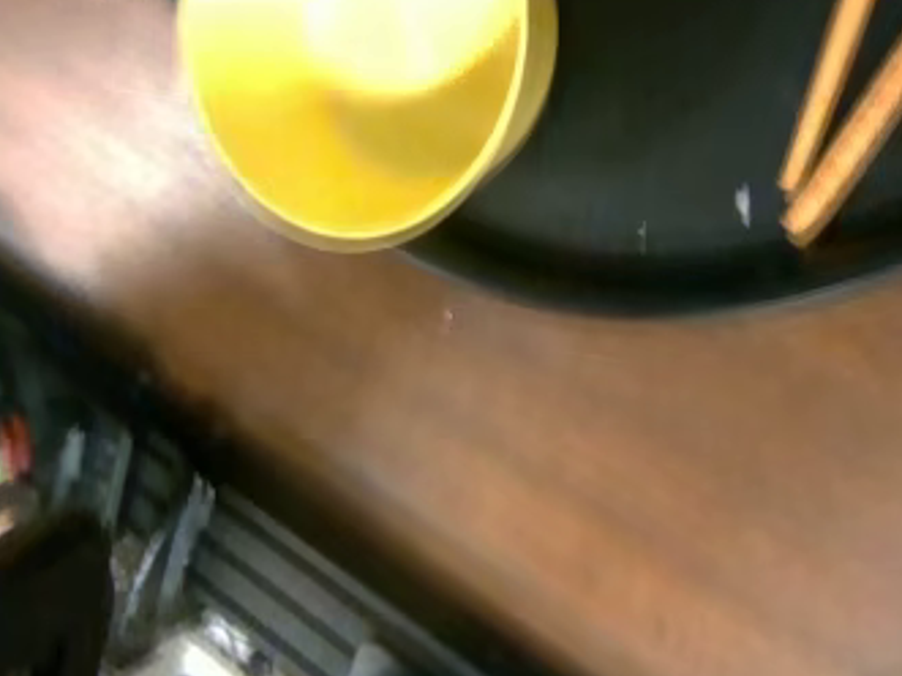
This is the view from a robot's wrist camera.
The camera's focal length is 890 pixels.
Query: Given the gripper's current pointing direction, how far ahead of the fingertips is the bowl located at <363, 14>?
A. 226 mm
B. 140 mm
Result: A
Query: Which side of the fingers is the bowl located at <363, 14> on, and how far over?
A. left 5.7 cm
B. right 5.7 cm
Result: A
